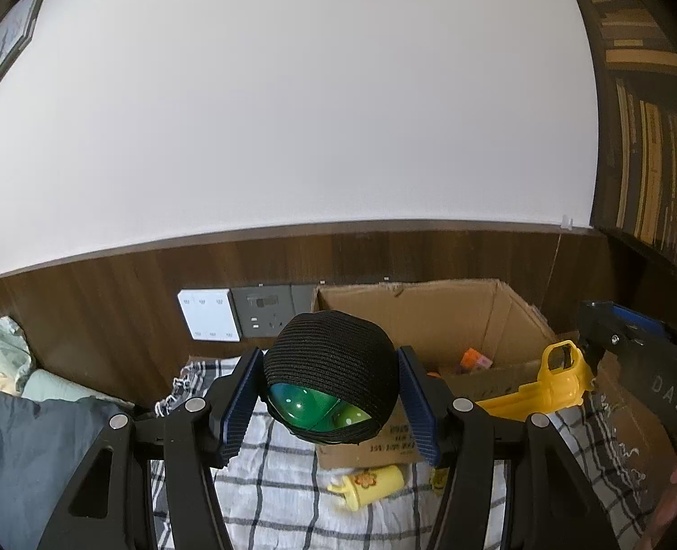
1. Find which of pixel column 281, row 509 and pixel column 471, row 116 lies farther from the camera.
I'd go with pixel column 471, row 116.
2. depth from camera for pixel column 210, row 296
Approximately 369 mm.
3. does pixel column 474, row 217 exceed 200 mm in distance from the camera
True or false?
true
